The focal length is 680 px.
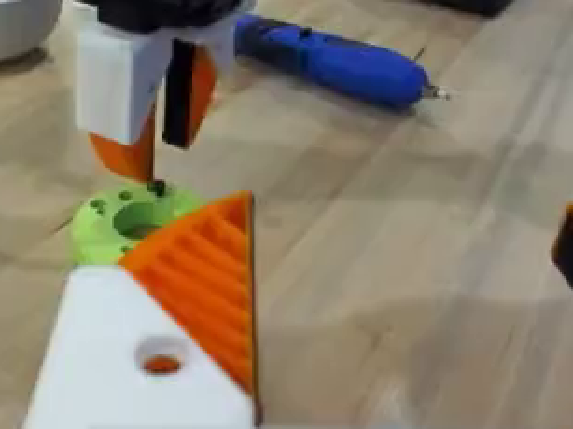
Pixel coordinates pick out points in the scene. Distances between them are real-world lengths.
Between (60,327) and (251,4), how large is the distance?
285mm

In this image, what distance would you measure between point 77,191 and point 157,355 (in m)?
0.354

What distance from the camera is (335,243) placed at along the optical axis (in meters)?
0.444

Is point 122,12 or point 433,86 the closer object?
point 122,12

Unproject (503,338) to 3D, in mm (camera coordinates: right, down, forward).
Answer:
(121, 69, 391)

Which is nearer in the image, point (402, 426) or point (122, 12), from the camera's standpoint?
point (122, 12)

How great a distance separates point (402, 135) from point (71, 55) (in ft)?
1.050

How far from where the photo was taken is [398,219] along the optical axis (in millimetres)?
470

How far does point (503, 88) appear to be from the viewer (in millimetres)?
639

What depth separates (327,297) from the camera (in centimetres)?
40.5

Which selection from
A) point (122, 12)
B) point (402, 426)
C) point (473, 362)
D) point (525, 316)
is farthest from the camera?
point (525, 316)

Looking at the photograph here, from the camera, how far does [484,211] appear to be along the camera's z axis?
48.4cm

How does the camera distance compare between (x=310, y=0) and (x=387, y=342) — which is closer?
(x=387, y=342)

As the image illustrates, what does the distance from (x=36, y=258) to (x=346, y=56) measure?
311mm

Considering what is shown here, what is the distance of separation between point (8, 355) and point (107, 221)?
99 mm

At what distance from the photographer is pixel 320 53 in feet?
1.936

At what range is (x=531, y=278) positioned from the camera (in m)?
0.433

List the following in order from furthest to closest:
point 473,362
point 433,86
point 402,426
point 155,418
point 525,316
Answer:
point 433,86 > point 525,316 > point 473,362 > point 402,426 > point 155,418

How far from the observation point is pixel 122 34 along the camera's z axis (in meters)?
0.334

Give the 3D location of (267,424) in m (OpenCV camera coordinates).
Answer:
(-0.009, 0.101, 0.333)

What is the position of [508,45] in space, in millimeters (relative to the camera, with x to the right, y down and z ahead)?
(230, -176, 715)

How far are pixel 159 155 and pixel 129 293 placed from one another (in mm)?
371

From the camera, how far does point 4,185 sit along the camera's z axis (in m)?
0.465
